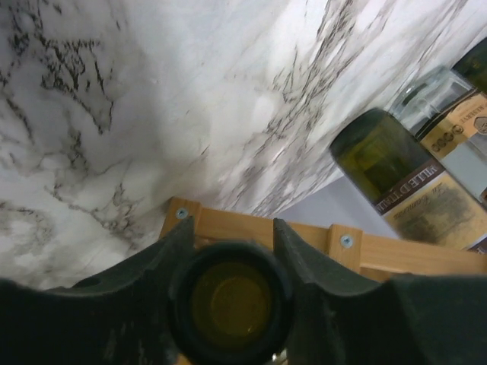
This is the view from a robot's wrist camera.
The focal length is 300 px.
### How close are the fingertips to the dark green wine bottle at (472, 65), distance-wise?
0.354 m

